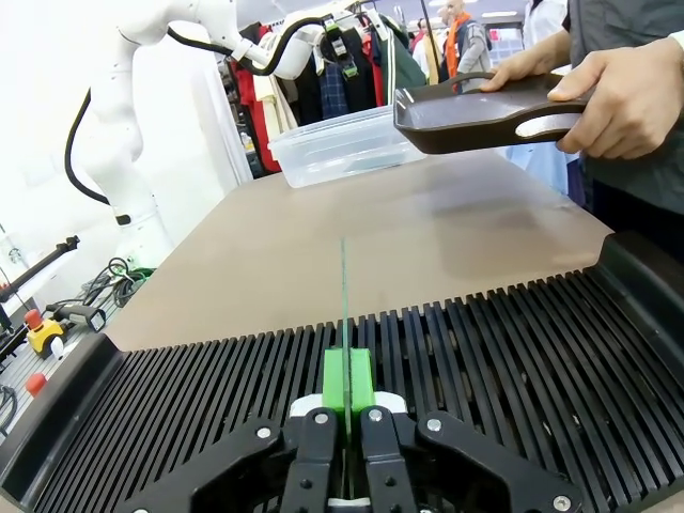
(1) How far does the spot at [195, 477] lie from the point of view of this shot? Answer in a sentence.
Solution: The estimated depth of the spot at [195, 477] from the camera is 8.4 centimeters.
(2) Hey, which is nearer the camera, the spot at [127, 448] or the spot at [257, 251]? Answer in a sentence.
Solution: Of the spot at [127, 448] and the spot at [257, 251], nearest the camera position is the spot at [127, 448].
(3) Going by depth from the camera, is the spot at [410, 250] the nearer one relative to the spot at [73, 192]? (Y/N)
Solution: Y
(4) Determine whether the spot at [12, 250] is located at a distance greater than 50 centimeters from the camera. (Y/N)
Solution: Y
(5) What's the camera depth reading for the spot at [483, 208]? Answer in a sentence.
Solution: The depth at the spot at [483, 208] is 43.4 centimeters.
